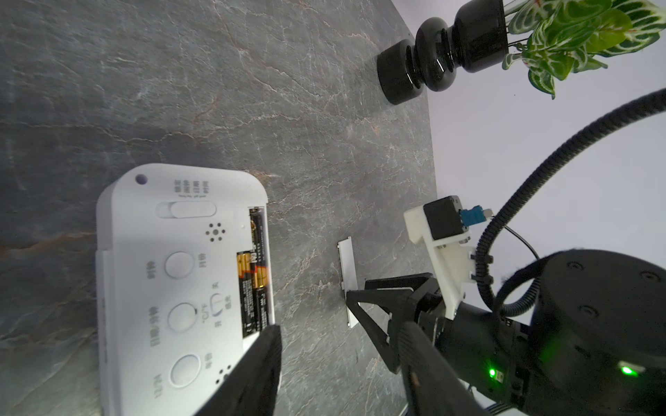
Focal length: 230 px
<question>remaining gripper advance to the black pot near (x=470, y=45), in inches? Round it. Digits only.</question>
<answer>13</answer>
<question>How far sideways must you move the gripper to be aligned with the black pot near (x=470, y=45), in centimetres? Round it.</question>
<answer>right 19</answer>
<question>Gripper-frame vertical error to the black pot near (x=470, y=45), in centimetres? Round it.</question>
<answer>up 13</answer>
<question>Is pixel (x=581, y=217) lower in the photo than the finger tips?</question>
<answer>no</answer>
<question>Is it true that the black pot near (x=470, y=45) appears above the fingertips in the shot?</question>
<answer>yes</answer>
